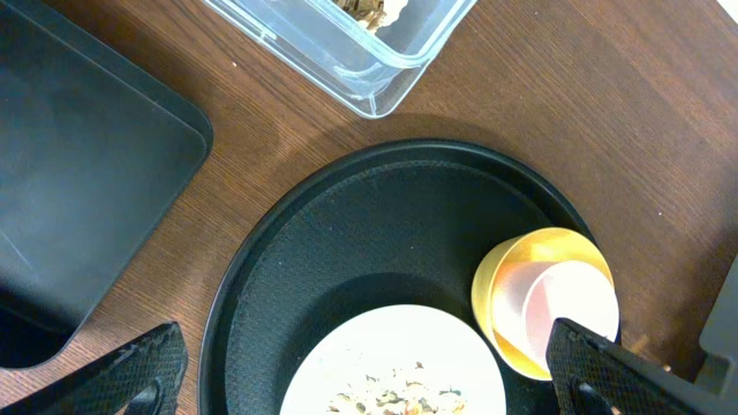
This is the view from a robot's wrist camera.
Say how the jaws should travel, in their own frame, to arrive at the shallow black tray at x=106, y=138. Measure in meters. Roughly is fine. Answer: left 0.18, up 0.00, forward 0.18
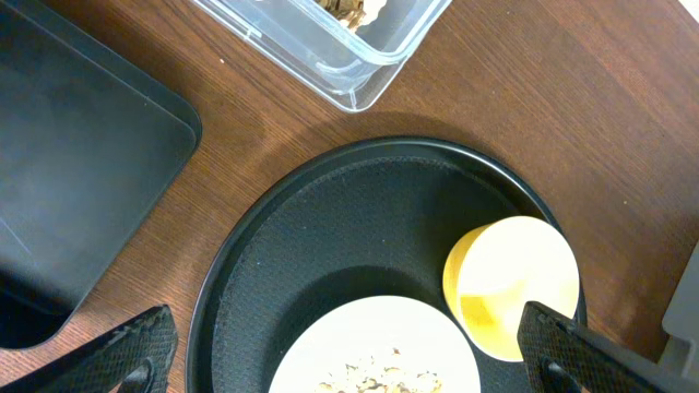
Say how the jaws should travel, in their own frame, to arrive at the shallow black tray at x=101, y=131. Measure in meters. Roughly is fine. Answer: left 0.18, up 0.00, forward 0.18
